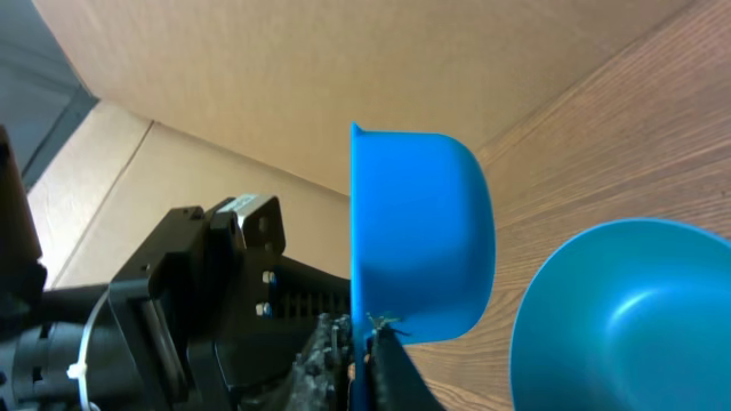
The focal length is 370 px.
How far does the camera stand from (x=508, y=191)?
1.692 ft

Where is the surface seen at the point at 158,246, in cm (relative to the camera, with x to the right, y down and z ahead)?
(-7.2, 1.5, 13.0)

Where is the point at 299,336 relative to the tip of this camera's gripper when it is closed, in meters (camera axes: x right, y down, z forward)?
(-0.023, 0.013, 0.040)

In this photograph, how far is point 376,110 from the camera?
60.3 cm

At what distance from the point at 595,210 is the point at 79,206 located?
2.913 feet

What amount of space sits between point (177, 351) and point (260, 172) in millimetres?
811

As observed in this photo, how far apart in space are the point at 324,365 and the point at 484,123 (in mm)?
559

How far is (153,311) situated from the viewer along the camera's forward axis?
11.6cm

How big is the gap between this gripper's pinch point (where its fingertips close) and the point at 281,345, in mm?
49

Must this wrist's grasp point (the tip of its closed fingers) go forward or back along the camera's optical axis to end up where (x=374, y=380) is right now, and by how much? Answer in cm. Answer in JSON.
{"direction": "back", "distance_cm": 2.8}

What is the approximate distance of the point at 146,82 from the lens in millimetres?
707

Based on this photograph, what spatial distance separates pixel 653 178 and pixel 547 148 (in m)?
0.155

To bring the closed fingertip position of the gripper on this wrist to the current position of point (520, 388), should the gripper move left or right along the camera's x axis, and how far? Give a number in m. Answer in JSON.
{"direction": "right", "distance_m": 0.111}

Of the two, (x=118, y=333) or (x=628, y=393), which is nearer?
(x=118, y=333)

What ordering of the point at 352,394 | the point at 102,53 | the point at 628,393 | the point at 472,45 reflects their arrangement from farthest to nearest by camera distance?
the point at 102,53 → the point at 472,45 → the point at 628,393 → the point at 352,394

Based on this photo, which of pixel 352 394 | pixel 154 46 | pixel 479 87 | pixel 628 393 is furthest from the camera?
pixel 154 46

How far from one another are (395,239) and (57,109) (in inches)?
86.77

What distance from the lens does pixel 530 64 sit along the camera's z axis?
44.9cm

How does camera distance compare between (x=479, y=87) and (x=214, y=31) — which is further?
(x=214, y=31)

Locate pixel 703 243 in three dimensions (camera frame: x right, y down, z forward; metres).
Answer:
(0.178, 0.021, 0.192)

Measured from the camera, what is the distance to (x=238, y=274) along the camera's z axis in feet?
0.506

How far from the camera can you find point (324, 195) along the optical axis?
95.2cm

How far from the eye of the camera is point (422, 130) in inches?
24.46

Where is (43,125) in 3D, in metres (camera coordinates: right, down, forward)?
(-1.457, -0.360, 1.679)

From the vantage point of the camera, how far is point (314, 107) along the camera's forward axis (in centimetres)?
64.0

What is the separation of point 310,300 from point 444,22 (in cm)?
38.0

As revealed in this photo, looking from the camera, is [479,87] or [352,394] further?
[479,87]
